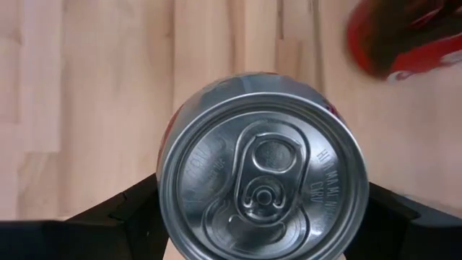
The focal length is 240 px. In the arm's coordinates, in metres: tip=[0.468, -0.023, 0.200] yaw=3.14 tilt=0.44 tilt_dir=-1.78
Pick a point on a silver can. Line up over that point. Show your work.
Silver can: pixel (263, 190)
Spot straight below the gripper: (251, 171)
Offset right in the picture: about -0.004 m
Offset up in the picture: about -0.002 m
Picture right, in the arm's axes = (cos(yaw), sin(yaw)) = (cos(3.14), sin(3.14)) = (-1.000, 0.002)
Picture up, in the arm's axes = (-sin(yaw), cos(yaw)) = (-0.002, -1.000)
Move = offset right * picture right + offset up * picture up = -0.004 * (-1.000, 0.002) + (-0.002) * (-0.002, -1.000) = (0.004, 0.002) m
New position = tip + move = (0.468, -0.023) + (0.004, 0.002) = (0.472, -0.021) m
Length of the move = sqrt(0.004^2 + 0.002^2) = 0.004 m
Lined up before moving (within 0.02 m)? 0.004 < 0.02, so yes
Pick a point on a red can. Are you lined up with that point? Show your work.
Red can: pixel (405, 32)
Spot straight below the gripper: (251, 171)
Offset right in the picture: about 0.086 m
Offset up in the picture: about 0.073 m
Picture right, in the arm's axes = (cos(yaw), sin(yaw)) = (cos(3.14), sin(3.14)) = (-1.000, 0.002)
Picture up, in the arm's axes = (-sin(yaw), cos(yaw)) = (-0.002, -1.000)
Move = offset right * picture right + offset up * picture up = 0.086 * (-1.000, 0.002) + 0.073 * (-0.002, -1.000) = (-0.086, -0.073) m
New position = tip + move = (0.468, -0.023) + (-0.086, -0.073) = (0.382, -0.096) m
Length of the move = sqrt((-0.086)^2 + (-0.073)^2) = 0.113 m
Lined up (within 0.02 m)? 0.113 >= 0.02, so no
